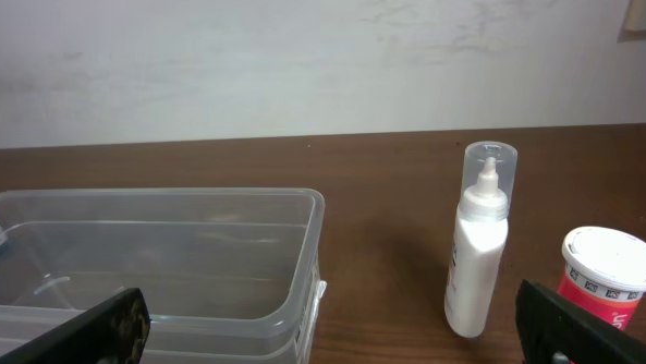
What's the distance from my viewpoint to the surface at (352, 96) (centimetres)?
Around 59.6cm.
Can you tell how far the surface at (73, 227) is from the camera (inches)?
Around 12.8in.
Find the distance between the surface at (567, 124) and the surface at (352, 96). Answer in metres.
Around 0.357m.
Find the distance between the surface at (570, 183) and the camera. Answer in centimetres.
Around 43.7cm.
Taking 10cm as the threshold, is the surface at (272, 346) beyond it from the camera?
Yep.
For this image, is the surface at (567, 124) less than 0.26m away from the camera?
Nope.
